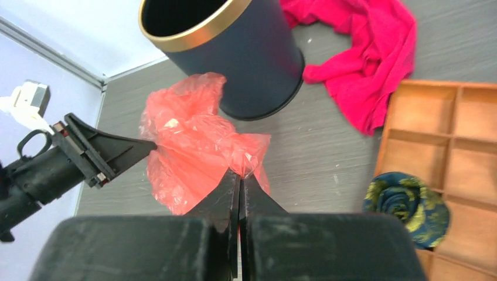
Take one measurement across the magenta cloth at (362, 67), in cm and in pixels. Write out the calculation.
Physical size ≈ 19.1 cm
Endpoints: (305, 67), (413, 67)
Size in the image = 413 - 305 = 108 px
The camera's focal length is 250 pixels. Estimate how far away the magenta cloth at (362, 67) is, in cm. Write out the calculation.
Distance = focal length · physical size / size in the image = 250 · 19.1 / 108 = 44.2 cm
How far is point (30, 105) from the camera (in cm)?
30.4
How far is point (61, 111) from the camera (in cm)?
82.1
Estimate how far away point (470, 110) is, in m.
0.40
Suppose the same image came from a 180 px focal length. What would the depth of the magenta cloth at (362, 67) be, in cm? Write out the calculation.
Distance = focal length · physical size / size in the image = 180 · 19.1 / 108 = 31.8 cm
